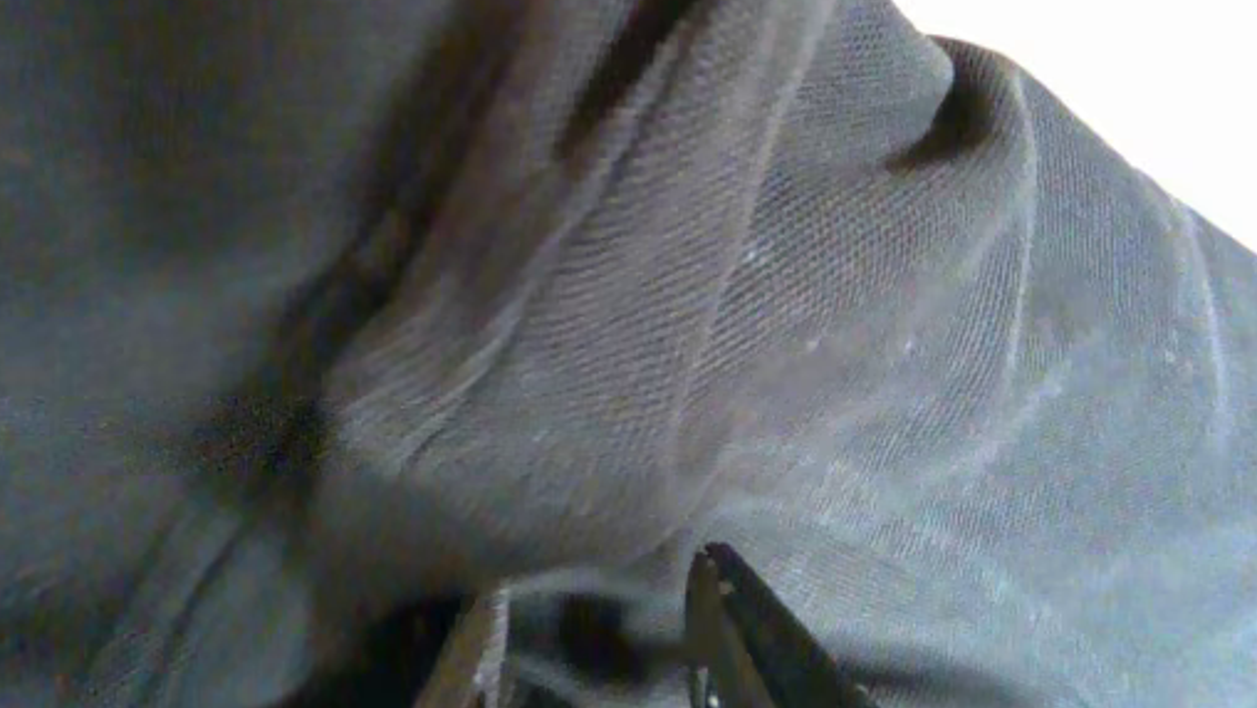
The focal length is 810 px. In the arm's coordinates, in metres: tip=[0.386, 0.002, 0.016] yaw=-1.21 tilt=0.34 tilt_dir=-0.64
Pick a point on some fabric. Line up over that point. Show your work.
Fabric: at (397, 276)
Spot straight below the gripper: (588, 562)
Gap right in the image ≈ -0.020 m
Gap up in the image ≈ 0.034 m
Image right, in the arm's axes = (cos(yaw), sin(yaw)) = (cos(-1.21), sin(-1.21)) = (0.353, -0.936)
Image up, in the arm's axes = (-sin(yaw), cos(yaw)) = (0.936, 0.353)
Move = gap right × image right + gap up × image up = -0.020 × (0.353, -0.936) + 0.034 × (0.936, 0.353) = (0.025, 0.031) m
Target = tip + move = (0.386, 0.002) + (0.025, 0.031) = (0.411, 0.033) m
Length of the move = √(0.025² + 0.031²) = 0.040 m
Already lined up (within 0.02 m)? 0.040 ≥ 0.02, so no
